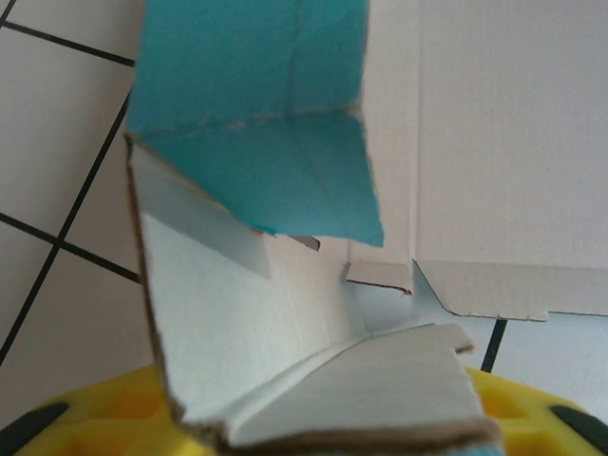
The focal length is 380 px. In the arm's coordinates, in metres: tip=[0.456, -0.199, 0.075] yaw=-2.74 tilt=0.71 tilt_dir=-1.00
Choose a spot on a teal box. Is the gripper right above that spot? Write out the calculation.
Teal box: at (245, 95)
Going straight down, the gripper lands at: (307, 366)
Error right in the image: about 0.000 m
Error up in the image: about 0.039 m
Image right, in the arm's axes = (cos(yaw), sin(yaw)) = (cos(-2.74), sin(-2.74)) = (-0.920, -0.391)
Image up, in the arm's axes = (-sin(yaw), cos(yaw)) = (0.391, -0.920)
Move = error right * image right + error up * image up = 0.000 * (-0.920, -0.391) + 0.039 * (0.391, -0.920) = (0.015, -0.036) m
Target = tip + move = (0.456, -0.199) + (0.015, -0.036) = (0.471, -0.235) m
Length of the move = sqrt(0.015^2 + (-0.036)^2) = 0.039 m
Lined up (within 0.02 m)? 0.039 >= 0.02, so no
